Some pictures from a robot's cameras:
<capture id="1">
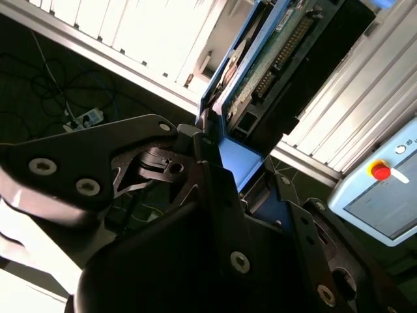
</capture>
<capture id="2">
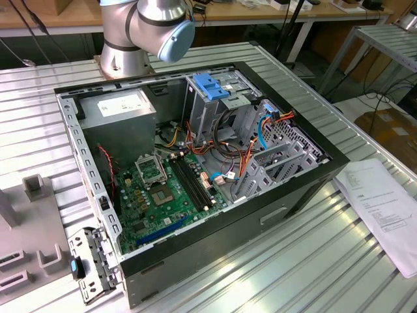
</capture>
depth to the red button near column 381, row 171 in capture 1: 0.461 m
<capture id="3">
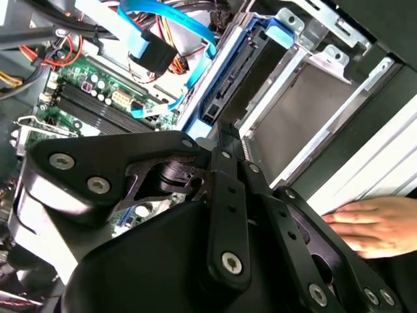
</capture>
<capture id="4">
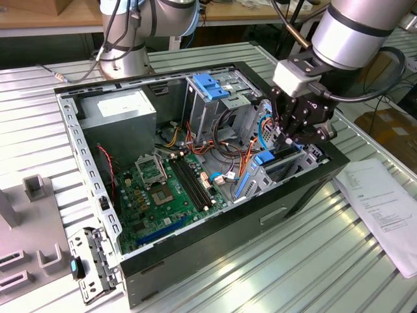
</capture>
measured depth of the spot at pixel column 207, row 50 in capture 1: 0.418 m
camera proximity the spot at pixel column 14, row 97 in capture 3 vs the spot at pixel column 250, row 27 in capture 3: the spot at pixel column 250, row 27 in capture 3
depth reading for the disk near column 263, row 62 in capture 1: 0.127 m
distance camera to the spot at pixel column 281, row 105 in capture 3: 0.304 m
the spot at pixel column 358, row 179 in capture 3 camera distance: 0.381 m
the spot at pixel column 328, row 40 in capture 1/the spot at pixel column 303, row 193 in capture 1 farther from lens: the spot at pixel column 303, row 193 in capture 1
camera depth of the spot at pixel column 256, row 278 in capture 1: 0.064 m
